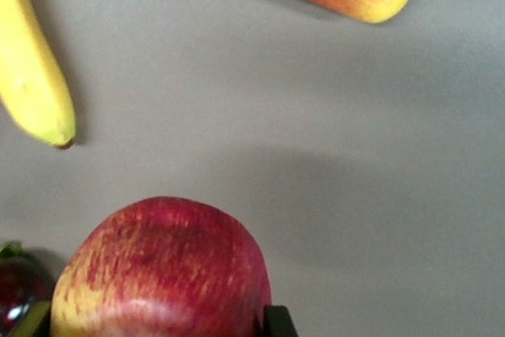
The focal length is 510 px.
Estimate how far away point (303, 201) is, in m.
0.316
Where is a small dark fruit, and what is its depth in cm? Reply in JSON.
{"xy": [0, 283], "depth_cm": 30.1}
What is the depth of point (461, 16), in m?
0.280
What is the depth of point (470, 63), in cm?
28.7
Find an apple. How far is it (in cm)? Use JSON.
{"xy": [161, 297], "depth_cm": 12.9}
